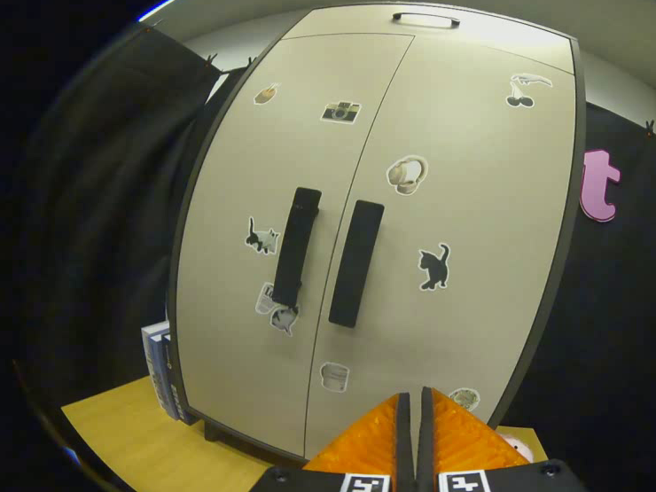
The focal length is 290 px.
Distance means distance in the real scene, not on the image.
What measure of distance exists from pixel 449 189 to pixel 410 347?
0.533 feet

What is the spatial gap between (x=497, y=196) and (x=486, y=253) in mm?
58

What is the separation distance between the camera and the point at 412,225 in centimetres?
23.0

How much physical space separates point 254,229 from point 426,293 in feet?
0.595

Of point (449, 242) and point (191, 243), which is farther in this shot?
point (191, 243)

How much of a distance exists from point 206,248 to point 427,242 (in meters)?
0.241

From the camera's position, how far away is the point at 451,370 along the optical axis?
21.8 cm

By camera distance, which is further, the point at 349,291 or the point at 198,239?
the point at 198,239

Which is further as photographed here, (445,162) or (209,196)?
(209,196)

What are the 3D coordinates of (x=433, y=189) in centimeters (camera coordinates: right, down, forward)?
(8.7, -5.6, 22.4)

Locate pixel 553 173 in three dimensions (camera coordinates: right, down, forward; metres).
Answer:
(0.192, -0.082, 0.186)

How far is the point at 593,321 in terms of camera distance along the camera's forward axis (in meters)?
0.324

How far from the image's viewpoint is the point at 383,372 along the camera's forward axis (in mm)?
241

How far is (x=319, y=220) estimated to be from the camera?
259mm

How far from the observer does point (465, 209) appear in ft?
0.705

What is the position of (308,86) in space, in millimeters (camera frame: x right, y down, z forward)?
(-37, -199, 271)

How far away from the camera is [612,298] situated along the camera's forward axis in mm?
312

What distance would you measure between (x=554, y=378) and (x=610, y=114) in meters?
0.662

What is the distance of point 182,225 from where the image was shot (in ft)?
1.063

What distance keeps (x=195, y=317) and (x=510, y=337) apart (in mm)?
352

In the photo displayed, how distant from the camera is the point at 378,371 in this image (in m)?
0.242
